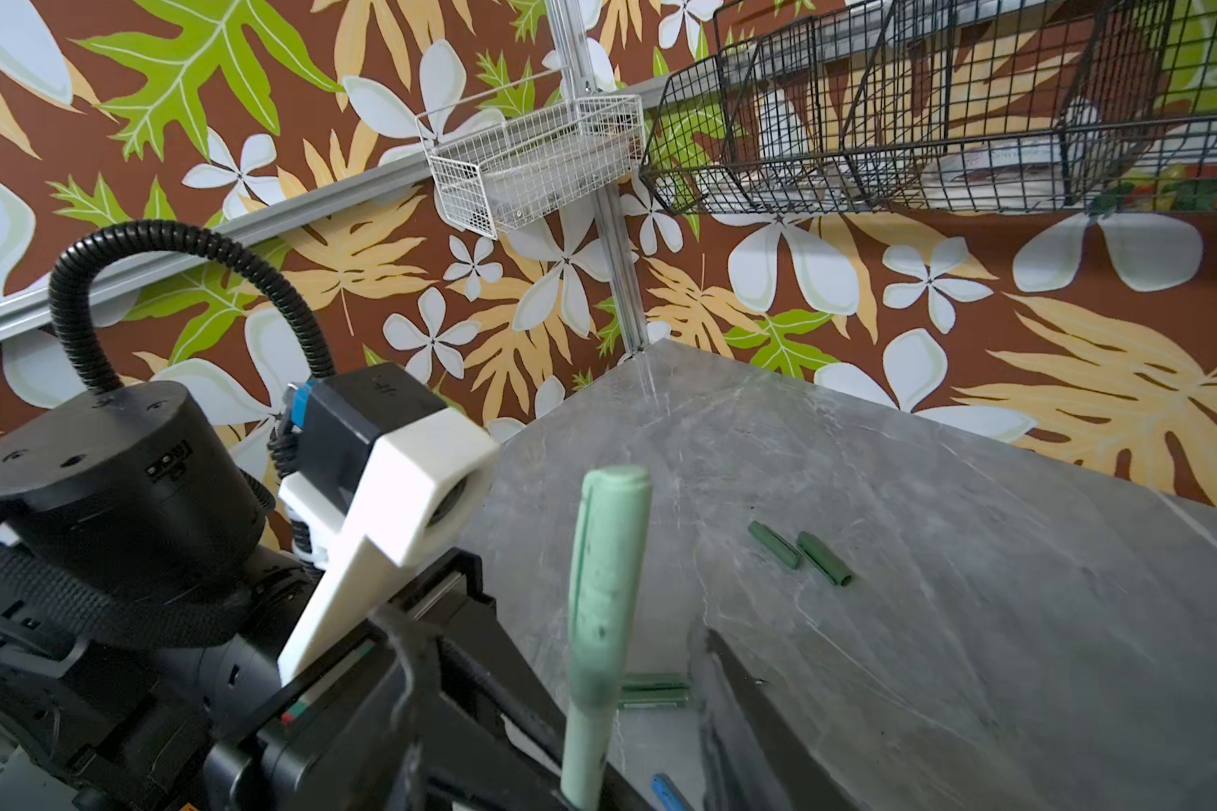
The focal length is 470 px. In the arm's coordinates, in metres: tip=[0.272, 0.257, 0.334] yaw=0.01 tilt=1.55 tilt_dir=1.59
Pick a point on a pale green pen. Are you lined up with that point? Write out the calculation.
Pale green pen: pixel (614, 494)
Where the gripper would land if lowered straight down: below the picture
Error right in the picture ≈ 0.020 m
Error up in the picture ≈ -0.001 m
Picture right, in the arm's axes = (cos(yaw), sin(yaw)) = (cos(0.01), sin(0.01)) = (1.000, 0.010)
Picture up, in the arm's axes = (-sin(yaw), cos(yaw)) = (-0.010, 1.000)
Move = error right * picture right + error up * picture up = 0.020 * (1.000, 0.010) + (-0.001) * (-0.010, 1.000) = (0.020, -0.001) m
Goal = tip + move = (0.272, 0.257) + (0.020, -0.001) = (0.292, 0.256) m
Distance to move = sqrt(0.020^2 + (-0.001)^2) = 0.02002 m
Lined up (within 0.02 m)? 0.02002 >= 0.02, so no
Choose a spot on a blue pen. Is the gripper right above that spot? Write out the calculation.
Blue pen: pixel (661, 783)
Where the gripper would land if lowered straight down: below the picture
Error right in the picture ≈ -0.013 m
Error up in the picture ≈ 0.118 m
Picture right, in the arm's axes = (cos(yaw), sin(yaw)) = (cos(0.01), sin(0.01)) = (1.000, 0.010)
Picture up, in the arm's axes = (-sin(yaw), cos(yaw)) = (-0.010, 1.000)
Move = error right * picture right + error up * picture up = -0.013 * (1.000, 0.010) + 0.118 * (-0.010, 1.000) = (-0.014, 0.118) m
Goal = tip + move = (0.272, 0.257) + (-0.014, 0.118) = (0.258, 0.375) m
Distance to move = sqrt((-0.014)^2 + 0.118^2) = 0.119 m
Lined up (within 0.02 m)? 0.119 >= 0.02, so no
